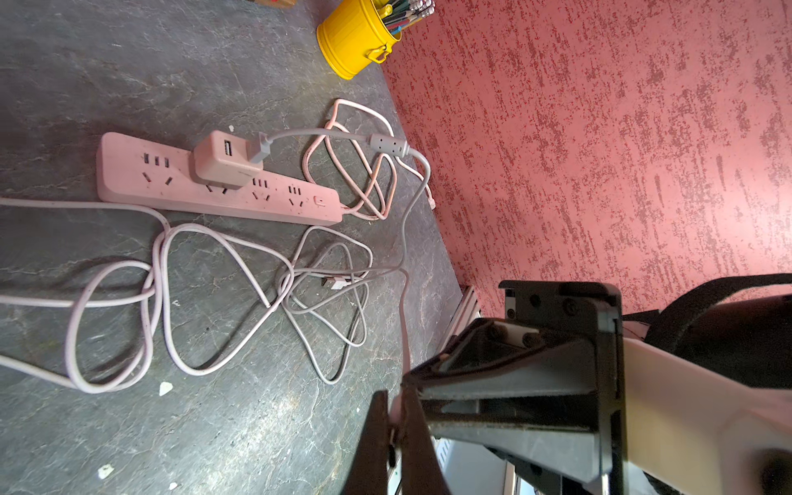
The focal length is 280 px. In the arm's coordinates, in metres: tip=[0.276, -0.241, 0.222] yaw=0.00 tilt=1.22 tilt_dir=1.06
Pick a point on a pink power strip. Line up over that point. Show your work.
Pink power strip: pixel (141, 169)
Going straight down, the gripper lands at: (164, 404)
Offset right in the image ≈ -0.072 m
Offset up in the image ≈ 0.145 m
Image right, in the arm's axes = (cos(yaw), sin(yaw)) = (cos(0.00), sin(0.00)) = (1.000, 0.000)
Image up, in the arm's axes = (-sin(yaw), cos(yaw)) = (0.000, 1.000)
Move = offset right · image right + offset up · image up = -0.072 · (1.000, 0.000) + 0.145 · (0.000, 1.000) = (-0.072, 0.145) m
New position = tip + move = (0.276, -0.241) + (-0.072, 0.145) = (0.204, -0.096) m
Distance to move = √((-0.072)² + 0.145²) = 0.162 m
Lined up before the move (within 0.02 m)? 0.162 ≥ 0.02, so no
